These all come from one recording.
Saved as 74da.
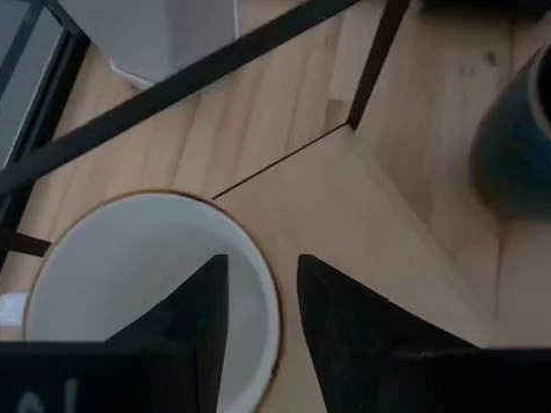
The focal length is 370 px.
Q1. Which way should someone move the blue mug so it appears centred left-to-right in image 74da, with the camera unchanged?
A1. left

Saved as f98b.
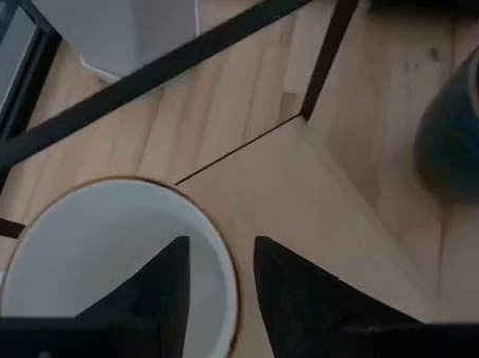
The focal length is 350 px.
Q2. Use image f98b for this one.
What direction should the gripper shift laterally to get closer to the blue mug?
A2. right

